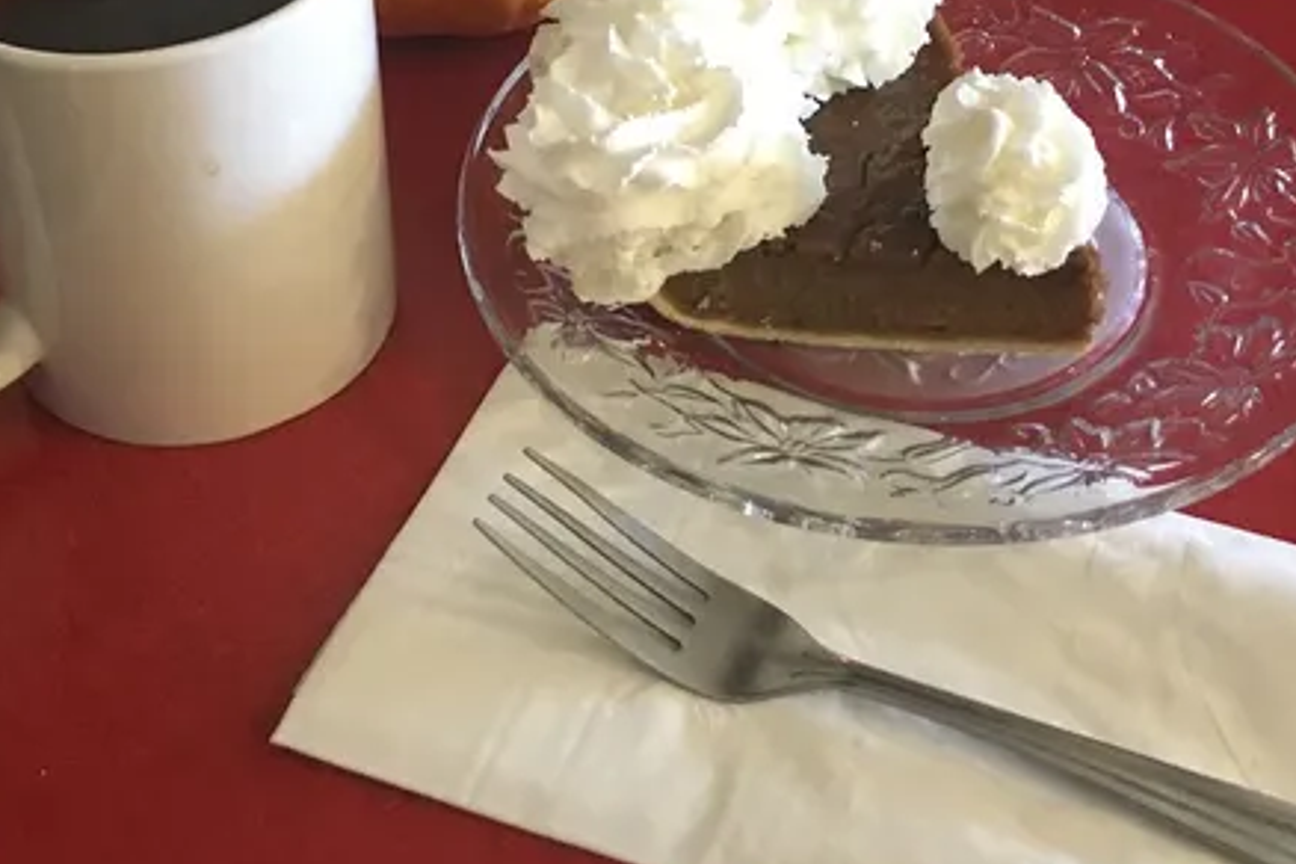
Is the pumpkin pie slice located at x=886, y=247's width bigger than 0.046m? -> yes
